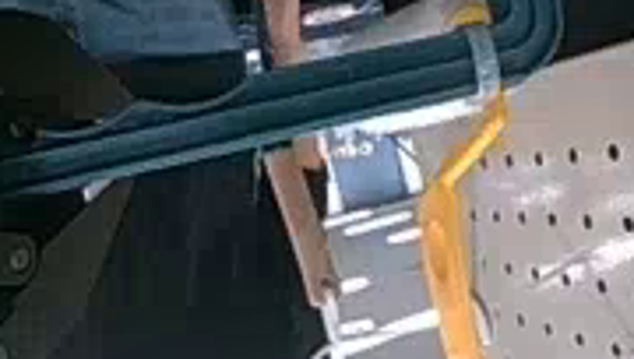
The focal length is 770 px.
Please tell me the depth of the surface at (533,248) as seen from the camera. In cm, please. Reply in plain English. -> 36.4 cm.
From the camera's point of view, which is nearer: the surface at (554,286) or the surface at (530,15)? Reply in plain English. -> It's the surface at (530,15).
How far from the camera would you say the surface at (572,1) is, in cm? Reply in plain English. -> Maybe 32.1 cm.
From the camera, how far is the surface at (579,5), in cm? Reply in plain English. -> The surface at (579,5) sits about 31.6 cm away.
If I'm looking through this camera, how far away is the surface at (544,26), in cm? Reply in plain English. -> 14.9 cm or so.
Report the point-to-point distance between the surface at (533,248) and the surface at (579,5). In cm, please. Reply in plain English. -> Estimated: 12.0 cm.
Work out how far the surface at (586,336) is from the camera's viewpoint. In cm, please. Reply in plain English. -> I'd estimate 33.4 cm.
